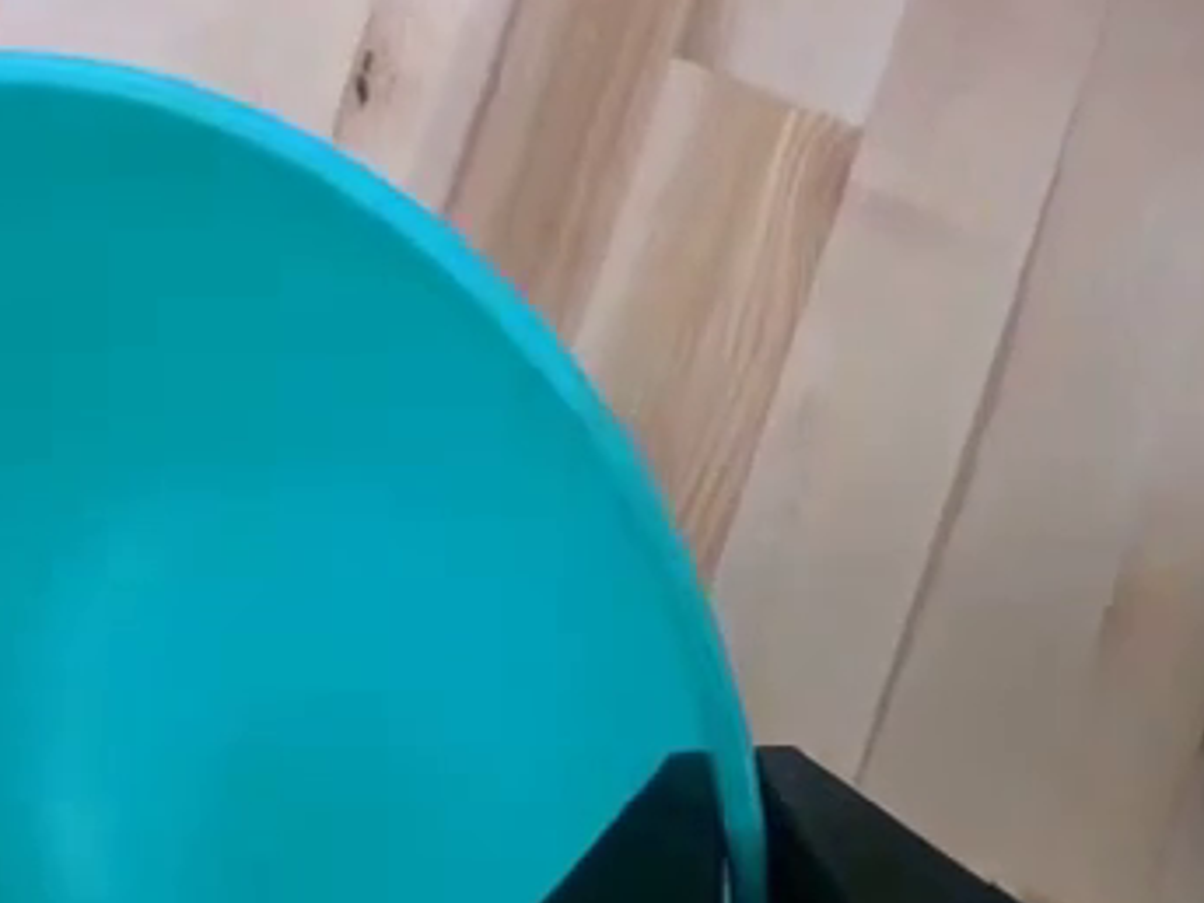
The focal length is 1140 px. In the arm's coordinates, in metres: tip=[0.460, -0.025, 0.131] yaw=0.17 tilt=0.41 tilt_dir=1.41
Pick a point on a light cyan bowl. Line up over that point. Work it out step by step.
Light cyan bowl: pixel (89, 593)
Where the gripper would land: (590, 717)
Error right in the picture: about -0.076 m
Error up in the picture: about 0.022 m
Picture right, in the arm's axes = (cos(yaw), sin(yaw)) = (cos(0.17), sin(0.17)) = (0.986, 0.169)
Picture up, in the arm's axes = (-sin(yaw), cos(yaw)) = (-0.169, 0.986)
Move = error right * picture right + error up * picture up = -0.076 * (0.986, 0.169) + 0.022 * (-0.169, 0.986) = (-0.079, 0.009) m
New position = tip + move = (0.460, -0.025) + (-0.079, 0.009) = (0.381, -0.016) m
Distance to move = sqrt((-0.079)^2 + 0.009^2) = 0.080 m
Lined up already (within 0.02 m)? 0.080 >= 0.02, so no
